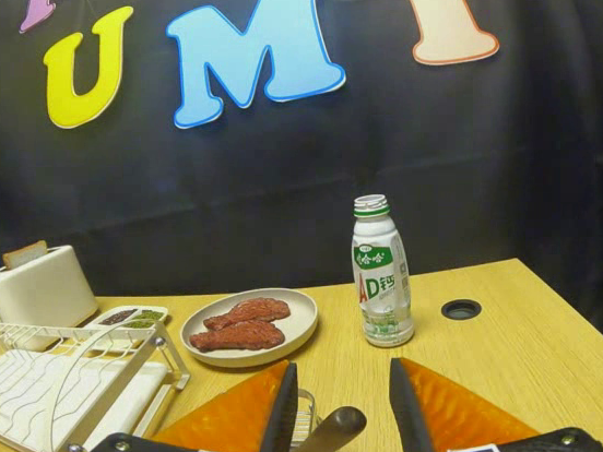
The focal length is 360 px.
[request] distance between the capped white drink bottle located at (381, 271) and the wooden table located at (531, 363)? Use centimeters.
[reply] About 19.6 centimetres.
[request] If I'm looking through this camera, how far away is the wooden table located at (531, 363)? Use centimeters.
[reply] About 27.8 centimetres.
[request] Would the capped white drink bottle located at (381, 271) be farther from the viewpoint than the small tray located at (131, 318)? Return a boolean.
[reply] False
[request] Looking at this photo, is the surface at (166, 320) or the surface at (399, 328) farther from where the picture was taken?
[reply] The surface at (166, 320).
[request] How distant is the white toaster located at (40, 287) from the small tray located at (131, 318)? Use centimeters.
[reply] About 18.4 centimetres.
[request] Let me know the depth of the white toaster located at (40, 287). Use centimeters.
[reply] About 49.9 centimetres.
